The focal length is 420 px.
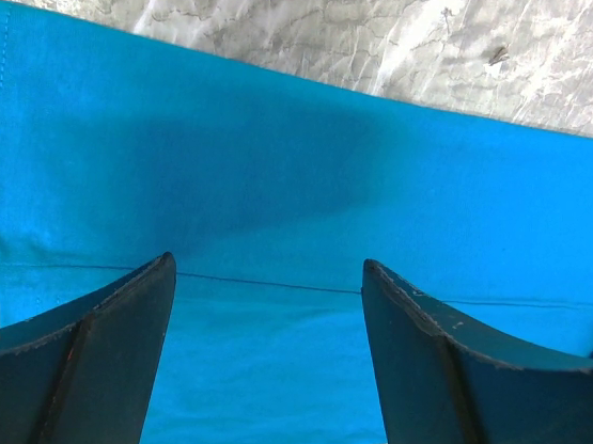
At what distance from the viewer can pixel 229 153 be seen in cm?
16.1

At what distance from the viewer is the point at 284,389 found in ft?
0.751

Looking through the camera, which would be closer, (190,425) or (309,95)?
(309,95)

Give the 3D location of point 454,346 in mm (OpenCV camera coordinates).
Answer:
(28, 22, 74)

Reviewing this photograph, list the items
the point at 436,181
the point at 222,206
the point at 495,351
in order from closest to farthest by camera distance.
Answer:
the point at 495,351 < the point at 222,206 < the point at 436,181

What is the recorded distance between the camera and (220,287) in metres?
0.186

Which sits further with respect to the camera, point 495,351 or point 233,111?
point 233,111

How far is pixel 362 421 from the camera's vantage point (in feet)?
0.865

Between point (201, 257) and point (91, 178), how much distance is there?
0.054 meters

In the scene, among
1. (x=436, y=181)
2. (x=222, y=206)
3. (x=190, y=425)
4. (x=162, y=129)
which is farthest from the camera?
(x=190, y=425)

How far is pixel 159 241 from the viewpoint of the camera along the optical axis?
167mm

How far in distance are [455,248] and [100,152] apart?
0.573 ft

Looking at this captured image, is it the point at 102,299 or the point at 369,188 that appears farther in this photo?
the point at 369,188

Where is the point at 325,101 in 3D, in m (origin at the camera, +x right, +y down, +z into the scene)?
(0.011, -0.047, 0.164)

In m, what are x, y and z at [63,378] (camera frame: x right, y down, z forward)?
(-0.043, 0.029, 0.076)

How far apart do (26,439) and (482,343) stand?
80mm

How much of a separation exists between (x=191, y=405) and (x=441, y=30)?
0.209 metres

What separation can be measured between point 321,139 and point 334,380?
0.142 meters

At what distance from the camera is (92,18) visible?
5.02 inches

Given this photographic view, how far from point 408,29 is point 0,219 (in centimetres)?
16.7

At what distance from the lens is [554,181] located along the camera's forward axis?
224mm

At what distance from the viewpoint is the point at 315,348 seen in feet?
0.728

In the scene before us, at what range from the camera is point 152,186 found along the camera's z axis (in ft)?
0.512
